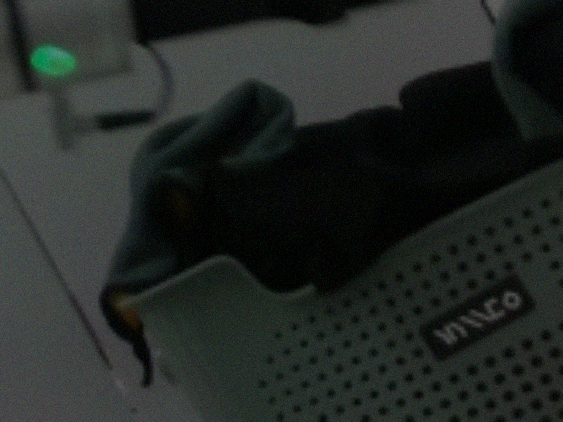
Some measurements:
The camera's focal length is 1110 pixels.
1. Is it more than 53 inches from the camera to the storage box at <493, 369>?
No.
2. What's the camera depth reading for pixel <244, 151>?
26.0 inches.
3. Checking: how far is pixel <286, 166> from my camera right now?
24.5 inches.
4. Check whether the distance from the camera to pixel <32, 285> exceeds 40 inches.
No.
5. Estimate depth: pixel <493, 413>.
23.2 inches.
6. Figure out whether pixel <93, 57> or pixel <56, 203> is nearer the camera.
Pixel <93, 57>.
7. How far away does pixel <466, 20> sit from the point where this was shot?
34.8 inches.
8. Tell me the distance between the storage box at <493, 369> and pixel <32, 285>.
14.4 inches.
